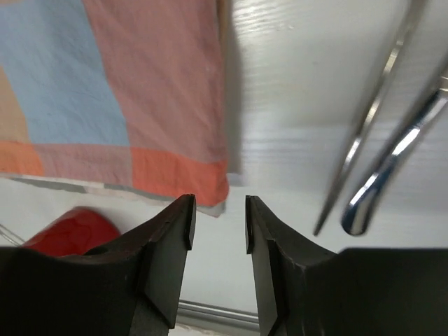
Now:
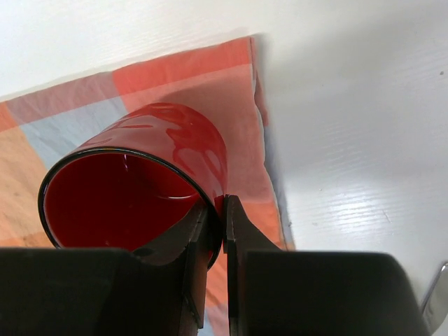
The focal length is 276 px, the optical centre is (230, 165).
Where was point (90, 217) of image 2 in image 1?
out of view
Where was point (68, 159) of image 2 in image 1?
moved
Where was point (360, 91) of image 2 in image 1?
out of view
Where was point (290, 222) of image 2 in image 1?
out of view
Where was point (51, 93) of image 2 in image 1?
out of view
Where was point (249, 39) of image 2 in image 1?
out of view
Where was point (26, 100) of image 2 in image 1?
out of view
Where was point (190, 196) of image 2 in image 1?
out of view
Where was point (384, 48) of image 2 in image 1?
out of view
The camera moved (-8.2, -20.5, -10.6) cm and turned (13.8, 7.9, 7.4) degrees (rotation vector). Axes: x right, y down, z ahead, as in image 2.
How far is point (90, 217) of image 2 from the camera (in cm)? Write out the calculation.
Same point in image 1: out of view, so can't triangulate
Depth by eye ≈ 16.1 cm
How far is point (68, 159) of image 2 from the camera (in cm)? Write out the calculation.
Same point in image 1: it moved, so can't triangulate
Depth by eye ≈ 12.1 cm
